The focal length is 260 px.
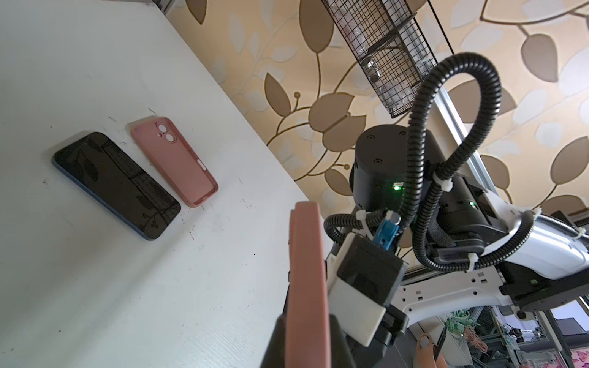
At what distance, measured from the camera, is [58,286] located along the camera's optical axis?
0.889 ft

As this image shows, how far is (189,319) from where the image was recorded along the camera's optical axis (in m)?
0.349

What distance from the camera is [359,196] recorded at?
0.222 m

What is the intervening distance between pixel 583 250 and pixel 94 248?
58.9 cm

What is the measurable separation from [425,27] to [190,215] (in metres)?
0.570

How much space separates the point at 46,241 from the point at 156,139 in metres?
0.199

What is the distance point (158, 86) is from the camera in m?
0.489

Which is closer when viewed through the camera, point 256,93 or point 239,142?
point 239,142

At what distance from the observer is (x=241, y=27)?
2.073ft

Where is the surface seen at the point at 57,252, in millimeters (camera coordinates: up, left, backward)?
(-68, 250, -281)

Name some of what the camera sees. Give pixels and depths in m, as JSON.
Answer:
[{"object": "case", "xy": [307, 292], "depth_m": 0.073}]

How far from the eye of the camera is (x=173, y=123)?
45.9 cm

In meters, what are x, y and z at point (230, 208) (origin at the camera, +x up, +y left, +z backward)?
(-0.044, 0.120, -0.490)

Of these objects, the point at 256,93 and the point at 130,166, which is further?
the point at 256,93

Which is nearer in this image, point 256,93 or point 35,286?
point 35,286

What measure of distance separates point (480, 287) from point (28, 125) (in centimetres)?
64.7

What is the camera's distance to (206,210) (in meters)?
0.447

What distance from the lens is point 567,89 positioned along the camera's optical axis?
1.652 ft
